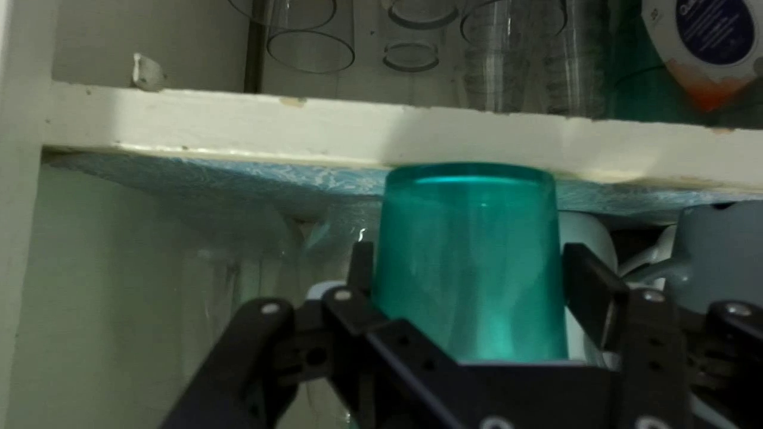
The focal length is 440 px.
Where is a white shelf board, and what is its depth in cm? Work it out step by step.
Position in the image: (269, 128)
Opposite edges: (401, 164), (404, 105)
Apparent size = sqrt((404 - 401)**2 + (164 - 105)**2) = 59 px
Physical size ~ 2.1 cm
Distance from the camera = focal length * physical size / apparent size = 440 * 2.1 / 59 = 15.7 cm
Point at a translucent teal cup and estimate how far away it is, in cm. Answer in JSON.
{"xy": [467, 273], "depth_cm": 14.1}
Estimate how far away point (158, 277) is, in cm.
24.8
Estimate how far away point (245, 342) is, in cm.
9.9
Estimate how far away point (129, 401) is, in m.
0.246
